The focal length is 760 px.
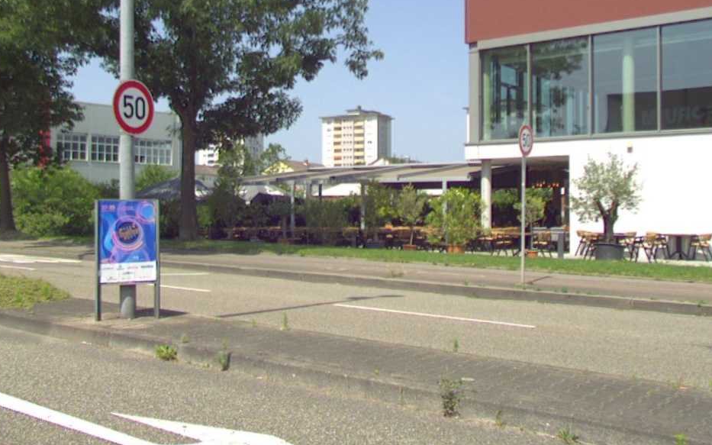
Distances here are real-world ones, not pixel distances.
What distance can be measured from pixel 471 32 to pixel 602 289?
15.2m

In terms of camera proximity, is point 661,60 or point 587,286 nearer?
point 587,286

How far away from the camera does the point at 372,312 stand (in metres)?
11.0

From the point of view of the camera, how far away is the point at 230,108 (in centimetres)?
2488

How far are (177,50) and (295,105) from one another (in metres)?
5.05

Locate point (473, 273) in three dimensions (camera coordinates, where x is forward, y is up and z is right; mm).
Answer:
(16999, -1075, 2520)

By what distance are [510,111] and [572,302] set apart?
21.4 metres

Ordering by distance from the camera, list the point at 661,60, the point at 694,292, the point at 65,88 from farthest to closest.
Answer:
the point at 65,88 > the point at 661,60 > the point at 694,292

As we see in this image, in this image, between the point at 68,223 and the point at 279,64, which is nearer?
the point at 279,64

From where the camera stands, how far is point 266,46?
67.9 feet

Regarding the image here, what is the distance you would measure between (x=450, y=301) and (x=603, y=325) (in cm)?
356

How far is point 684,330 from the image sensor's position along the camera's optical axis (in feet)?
33.9

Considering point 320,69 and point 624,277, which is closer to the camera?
point 624,277

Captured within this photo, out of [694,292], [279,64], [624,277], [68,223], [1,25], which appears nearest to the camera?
[694,292]

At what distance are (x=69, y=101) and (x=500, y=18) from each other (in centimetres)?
1982

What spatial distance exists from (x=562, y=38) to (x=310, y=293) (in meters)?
15.2

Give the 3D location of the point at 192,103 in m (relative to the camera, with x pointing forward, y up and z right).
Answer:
(24.91, 3.86, -5.46)

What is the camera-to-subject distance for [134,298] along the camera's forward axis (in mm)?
11845

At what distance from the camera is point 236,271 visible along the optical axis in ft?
59.9

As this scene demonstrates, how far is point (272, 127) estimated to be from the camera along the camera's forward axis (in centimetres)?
2482

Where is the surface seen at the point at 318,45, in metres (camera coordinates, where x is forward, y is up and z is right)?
(21.88, 4.99, -1.10)

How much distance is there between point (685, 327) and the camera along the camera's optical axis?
1063cm

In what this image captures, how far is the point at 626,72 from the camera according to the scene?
2457 cm
